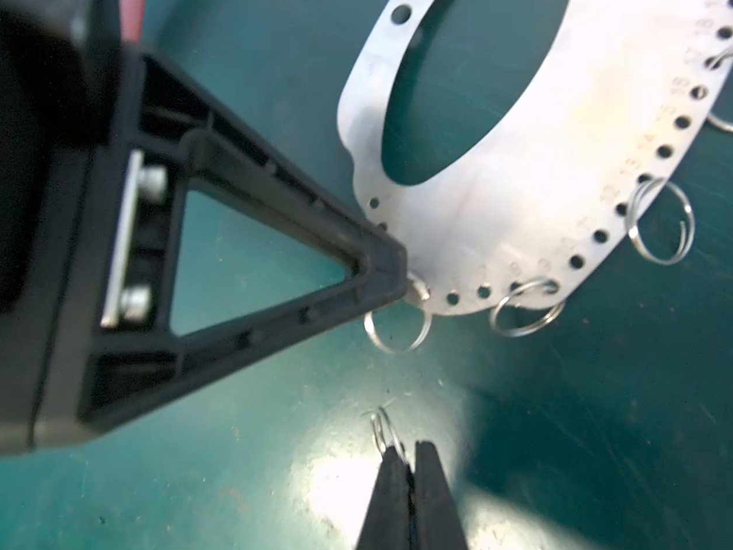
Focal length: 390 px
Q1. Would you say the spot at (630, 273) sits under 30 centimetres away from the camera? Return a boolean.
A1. True

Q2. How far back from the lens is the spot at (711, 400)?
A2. It's roughly 10.1 centimetres from the lens.

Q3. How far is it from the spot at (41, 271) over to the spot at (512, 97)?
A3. I get 13.7 centimetres.

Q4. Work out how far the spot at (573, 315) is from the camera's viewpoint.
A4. About 11.8 centimetres.

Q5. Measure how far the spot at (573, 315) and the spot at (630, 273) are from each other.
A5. Just about 2.1 centimetres.

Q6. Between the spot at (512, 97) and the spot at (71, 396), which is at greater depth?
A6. That would be the spot at (512, 97).

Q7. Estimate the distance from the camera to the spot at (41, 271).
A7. 7.1 centimetres or so.

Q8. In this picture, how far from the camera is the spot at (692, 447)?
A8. It's 10.3 centimetres away.

